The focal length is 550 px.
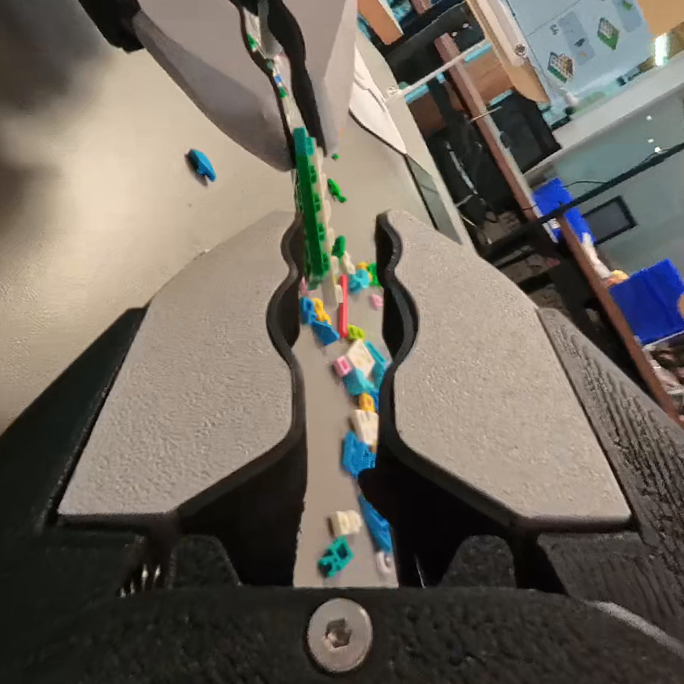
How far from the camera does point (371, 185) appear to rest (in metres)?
0.465

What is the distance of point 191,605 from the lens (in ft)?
0.184

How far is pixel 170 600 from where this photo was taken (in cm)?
5.6

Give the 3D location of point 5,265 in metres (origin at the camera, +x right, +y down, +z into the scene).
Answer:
(-0.089, -0.022, 0.146)

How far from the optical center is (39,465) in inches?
2.80

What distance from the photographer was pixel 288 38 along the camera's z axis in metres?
0.146

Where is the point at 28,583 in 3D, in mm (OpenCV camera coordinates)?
(-32, 23, 61)

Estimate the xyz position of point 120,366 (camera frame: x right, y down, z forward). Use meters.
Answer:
(-0.032, 0.002, 0.083)

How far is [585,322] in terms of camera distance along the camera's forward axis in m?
1.706

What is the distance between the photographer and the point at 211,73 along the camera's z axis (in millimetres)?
136

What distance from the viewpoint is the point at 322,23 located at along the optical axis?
0.140 meters

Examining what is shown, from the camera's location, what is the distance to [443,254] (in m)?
0.105
